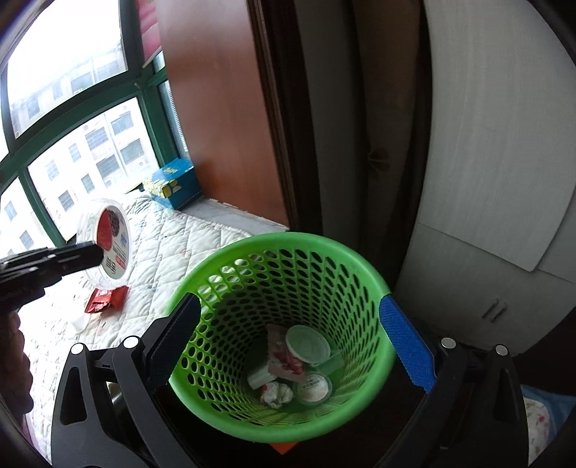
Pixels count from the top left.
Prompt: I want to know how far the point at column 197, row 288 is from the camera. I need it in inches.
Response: Somewhere near 11.2 inches.

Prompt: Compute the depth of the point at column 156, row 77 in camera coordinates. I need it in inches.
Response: Close to 22.8 inches.

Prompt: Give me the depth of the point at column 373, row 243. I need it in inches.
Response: I'd estimate 29.3 inches.

